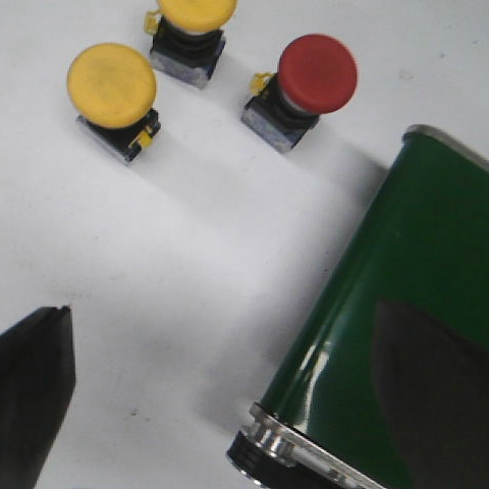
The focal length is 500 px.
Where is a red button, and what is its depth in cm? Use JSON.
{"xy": [318, 71], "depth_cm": 23.1}
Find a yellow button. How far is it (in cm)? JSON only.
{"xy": [112, 80], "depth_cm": 21.8}
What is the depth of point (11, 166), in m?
0.278
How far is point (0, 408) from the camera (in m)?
0.079
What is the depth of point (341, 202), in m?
0.303
